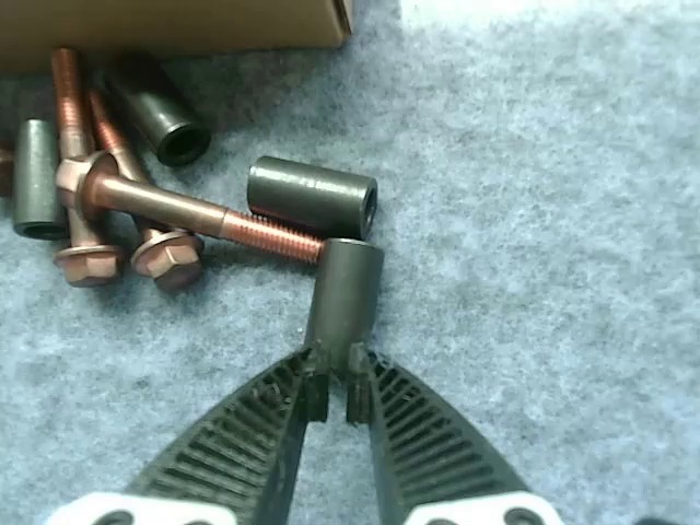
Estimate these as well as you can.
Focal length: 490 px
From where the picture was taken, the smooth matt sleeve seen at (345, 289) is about 13.0 cm away.
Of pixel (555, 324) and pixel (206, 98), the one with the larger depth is pixel (206, 98).
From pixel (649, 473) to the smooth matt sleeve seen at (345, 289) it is 9.0 cm.
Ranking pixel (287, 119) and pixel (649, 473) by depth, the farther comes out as pixel (287, 119).
